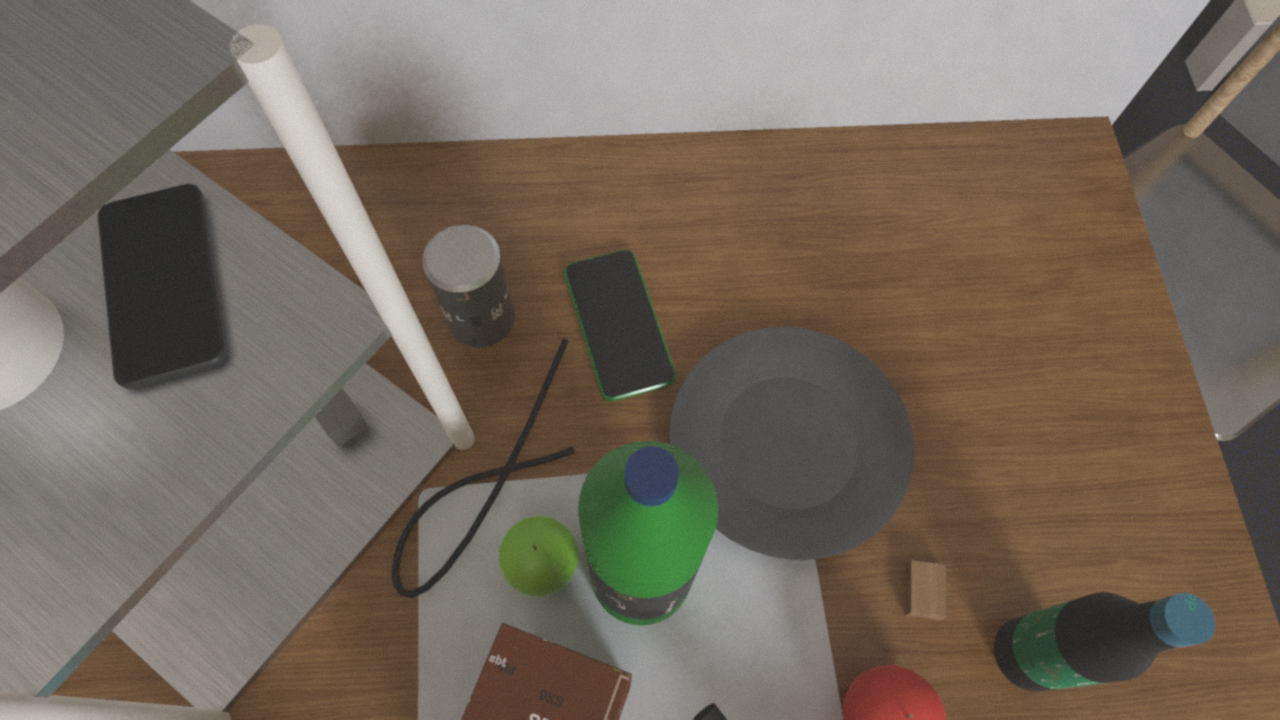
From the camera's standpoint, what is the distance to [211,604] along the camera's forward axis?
0.740 metres

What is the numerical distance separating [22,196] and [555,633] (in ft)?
1.759

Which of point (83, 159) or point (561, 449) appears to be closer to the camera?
point (83, 159)

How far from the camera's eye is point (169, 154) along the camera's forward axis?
62.5 centimetres

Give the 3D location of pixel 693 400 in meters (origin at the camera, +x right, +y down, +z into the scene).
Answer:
(0.050, 0.038, 0.818)

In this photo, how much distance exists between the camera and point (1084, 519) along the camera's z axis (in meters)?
0.794

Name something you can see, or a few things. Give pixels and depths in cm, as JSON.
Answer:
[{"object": "block", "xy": [926, 590], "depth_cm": 75.0}, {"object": "cube", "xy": [341, 419], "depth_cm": 77.3}]

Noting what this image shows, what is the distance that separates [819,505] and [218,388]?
1.636 ft

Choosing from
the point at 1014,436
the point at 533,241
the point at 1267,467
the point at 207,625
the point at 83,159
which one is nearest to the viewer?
the point at 83,159

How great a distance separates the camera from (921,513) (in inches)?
31.25

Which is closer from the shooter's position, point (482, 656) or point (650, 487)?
point (650, 487)

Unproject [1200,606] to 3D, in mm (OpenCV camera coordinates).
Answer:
(342, 150, 538)

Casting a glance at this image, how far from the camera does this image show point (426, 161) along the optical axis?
936mm

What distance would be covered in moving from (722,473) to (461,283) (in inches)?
11.23

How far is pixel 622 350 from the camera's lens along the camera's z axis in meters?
0.844

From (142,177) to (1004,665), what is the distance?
2.498 feet

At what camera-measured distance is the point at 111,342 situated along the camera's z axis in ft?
1.832

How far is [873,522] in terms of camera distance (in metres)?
0.773
